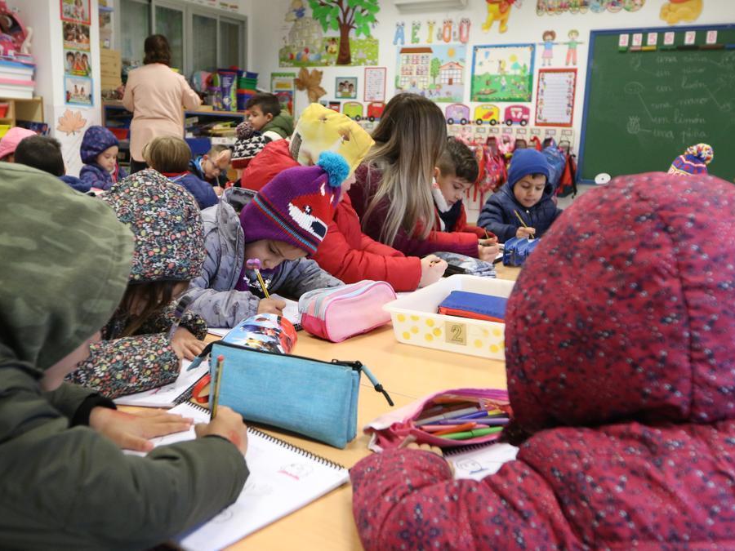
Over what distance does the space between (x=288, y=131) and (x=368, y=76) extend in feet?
5.50

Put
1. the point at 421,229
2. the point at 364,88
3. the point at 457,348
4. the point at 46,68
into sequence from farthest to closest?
the point at 364,88
the point at 46,68
the point at 421,229
the point at 457,348

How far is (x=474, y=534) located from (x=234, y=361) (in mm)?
561

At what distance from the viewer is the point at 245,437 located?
954 mm

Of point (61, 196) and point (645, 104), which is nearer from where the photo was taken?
point (61, 196)

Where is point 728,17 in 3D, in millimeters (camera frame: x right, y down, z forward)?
(2733, -1957, 4964)

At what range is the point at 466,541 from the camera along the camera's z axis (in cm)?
66

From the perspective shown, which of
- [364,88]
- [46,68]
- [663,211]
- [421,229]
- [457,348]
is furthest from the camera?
[364,88]

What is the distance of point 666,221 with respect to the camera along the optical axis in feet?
2.11

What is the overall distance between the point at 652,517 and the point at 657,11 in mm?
5479

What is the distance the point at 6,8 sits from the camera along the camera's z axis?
4873mm

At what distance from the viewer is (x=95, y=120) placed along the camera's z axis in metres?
5.27

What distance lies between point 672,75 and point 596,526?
17.7ft

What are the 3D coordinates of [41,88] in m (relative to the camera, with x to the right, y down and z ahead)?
(-2.53, -1.45, 5.00)

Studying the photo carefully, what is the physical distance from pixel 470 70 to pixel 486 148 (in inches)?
28.7

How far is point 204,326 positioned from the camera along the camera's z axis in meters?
1.55

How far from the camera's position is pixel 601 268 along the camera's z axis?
660 mm

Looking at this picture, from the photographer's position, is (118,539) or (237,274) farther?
(237,274)

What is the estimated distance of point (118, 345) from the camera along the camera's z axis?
1232 millimetres

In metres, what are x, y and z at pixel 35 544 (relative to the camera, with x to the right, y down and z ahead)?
(-0.34, 0.27, 0.65)

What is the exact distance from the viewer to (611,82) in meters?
5.40

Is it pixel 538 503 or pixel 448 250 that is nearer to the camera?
pixel 538 503

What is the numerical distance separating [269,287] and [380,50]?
16.0 feet
